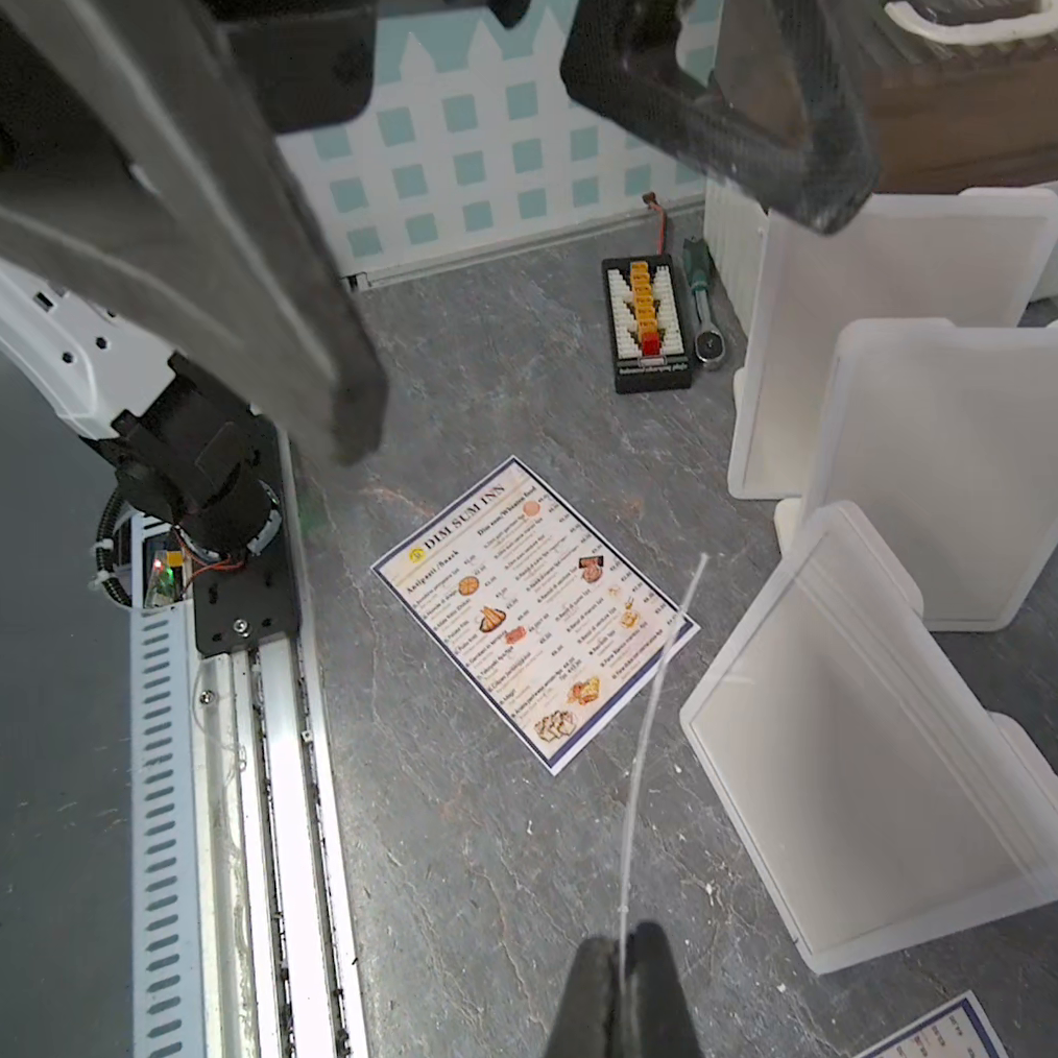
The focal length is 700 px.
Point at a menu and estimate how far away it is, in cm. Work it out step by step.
Location: (536, 606)
Edges: (437, 514), (628, 703)
Apparent span = √((628 − 437)² + (703 − 514)²) = 269 px
True span ≈ 20.8 cm
Distance = focal length × true span / apparent span = 700 × 20.8 / 269 = 54.1 cm
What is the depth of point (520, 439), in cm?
59.6
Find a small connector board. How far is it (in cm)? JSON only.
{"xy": [647, 329], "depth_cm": 62.5}
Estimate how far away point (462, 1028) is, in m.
0.407
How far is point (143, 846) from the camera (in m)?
0.451
